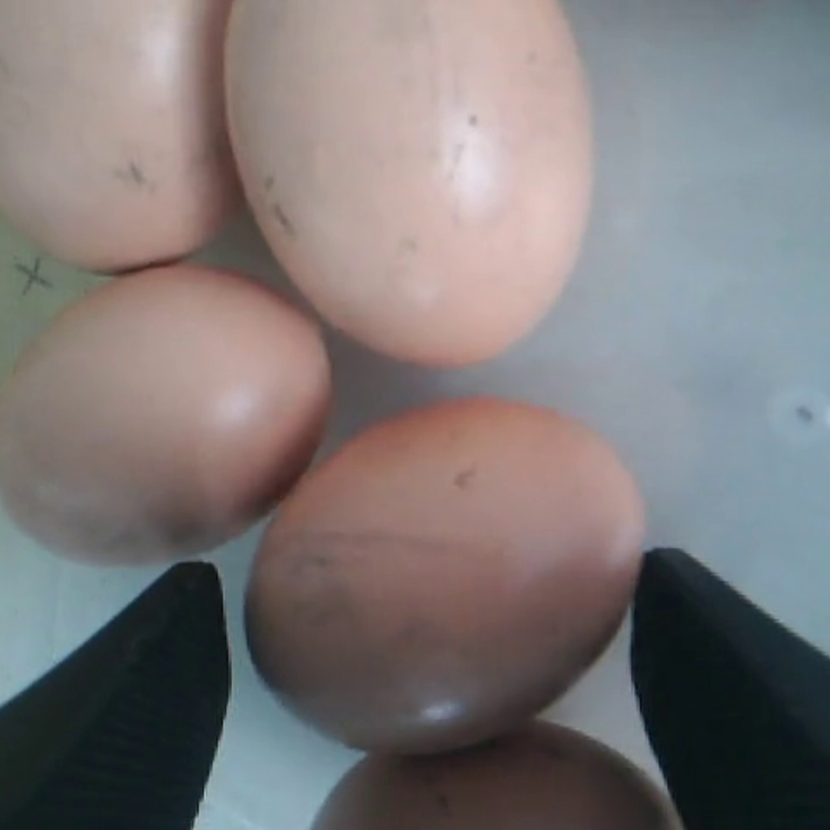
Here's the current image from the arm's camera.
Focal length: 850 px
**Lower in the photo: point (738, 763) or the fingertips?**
Point (738, 763)

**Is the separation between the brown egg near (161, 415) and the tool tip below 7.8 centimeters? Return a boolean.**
True

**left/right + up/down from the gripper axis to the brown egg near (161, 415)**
Left: 3.6 centimeters, up: 2.9 centimeters

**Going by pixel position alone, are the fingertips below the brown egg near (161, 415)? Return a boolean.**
True

